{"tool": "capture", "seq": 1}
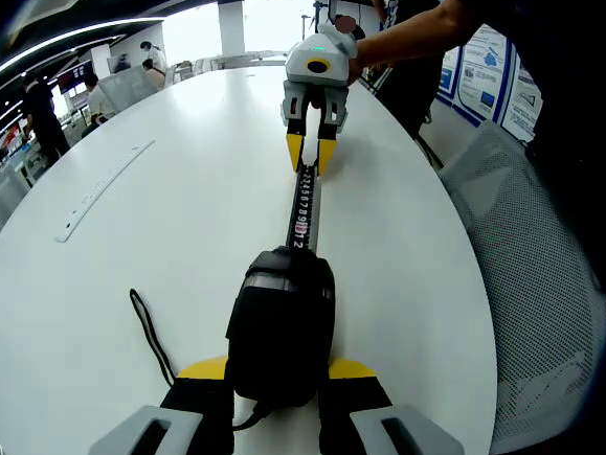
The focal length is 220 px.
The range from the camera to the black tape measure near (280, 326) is 3 inches.
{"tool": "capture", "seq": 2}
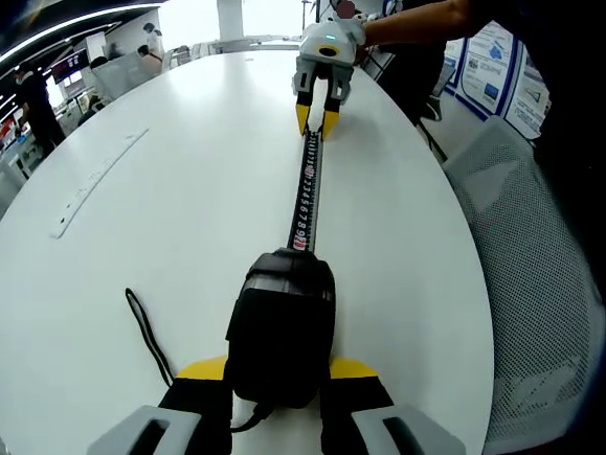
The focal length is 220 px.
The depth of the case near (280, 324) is 3 inches.
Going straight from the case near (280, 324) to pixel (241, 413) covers 4 inches.
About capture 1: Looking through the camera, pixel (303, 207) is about 10 inches away.
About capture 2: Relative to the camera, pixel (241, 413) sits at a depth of 4 inches.
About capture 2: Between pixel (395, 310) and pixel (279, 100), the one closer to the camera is pixel (395, 310).
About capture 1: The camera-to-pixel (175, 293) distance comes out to 7 inches.
